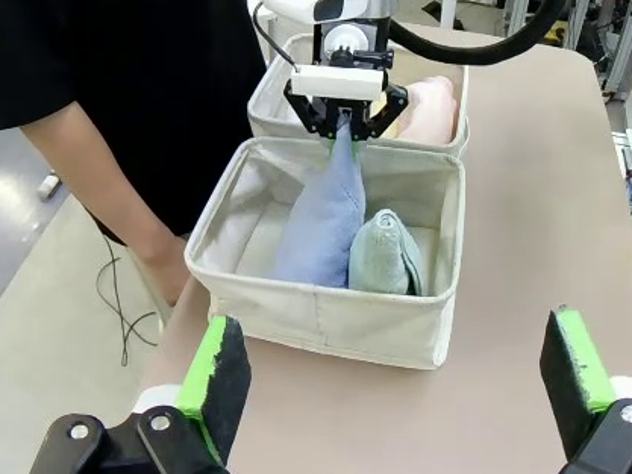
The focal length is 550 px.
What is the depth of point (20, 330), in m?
1.47
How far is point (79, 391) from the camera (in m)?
1.35
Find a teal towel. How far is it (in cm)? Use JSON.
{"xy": [385, 255], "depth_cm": 51.6}
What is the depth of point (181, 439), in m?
0.09
